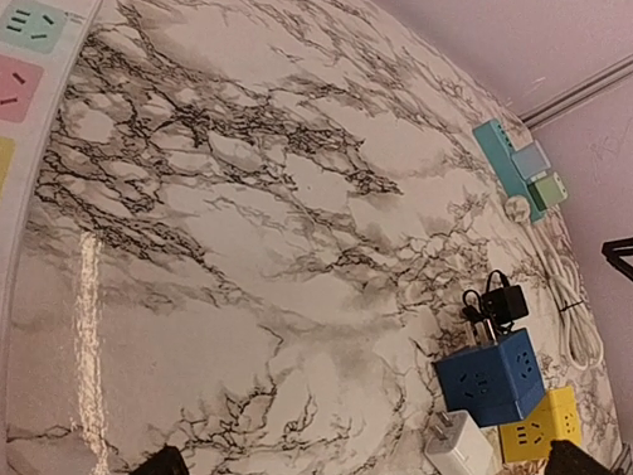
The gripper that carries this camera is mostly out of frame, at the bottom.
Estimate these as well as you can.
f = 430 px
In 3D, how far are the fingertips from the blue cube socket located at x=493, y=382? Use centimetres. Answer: Approx. 21.3 cm
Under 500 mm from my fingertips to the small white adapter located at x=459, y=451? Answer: Yes
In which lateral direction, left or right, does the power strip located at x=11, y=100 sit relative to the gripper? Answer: Left
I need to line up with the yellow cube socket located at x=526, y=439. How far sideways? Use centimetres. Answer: Right by 14.0 cm
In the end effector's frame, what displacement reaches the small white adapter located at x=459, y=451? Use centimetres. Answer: Right by 6.3 cm, down by 13.9 cm, forward by 11.6 cm
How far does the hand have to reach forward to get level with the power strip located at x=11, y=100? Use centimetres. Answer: Approx. 8.0 cm
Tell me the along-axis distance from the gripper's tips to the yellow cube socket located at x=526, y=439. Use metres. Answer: Approx. 0.168 m
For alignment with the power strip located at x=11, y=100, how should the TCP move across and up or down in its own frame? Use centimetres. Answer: Left by 14.8 cm, up by 9.2 cm
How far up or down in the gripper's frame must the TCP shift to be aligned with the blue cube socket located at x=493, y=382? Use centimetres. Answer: Down by 11.3 cm
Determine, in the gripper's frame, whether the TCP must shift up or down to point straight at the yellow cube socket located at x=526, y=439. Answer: Down
